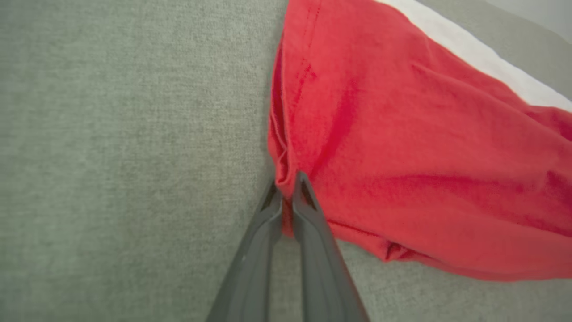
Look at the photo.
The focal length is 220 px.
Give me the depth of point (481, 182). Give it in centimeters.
11.4 cm.
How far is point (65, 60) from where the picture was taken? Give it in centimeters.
8.5 cm.
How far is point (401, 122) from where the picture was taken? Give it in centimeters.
11.0 cm.
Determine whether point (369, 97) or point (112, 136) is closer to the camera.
Point (112, 136).
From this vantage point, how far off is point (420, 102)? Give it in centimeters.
11.7 cm.
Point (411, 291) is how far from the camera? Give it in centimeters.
9.3 cm.
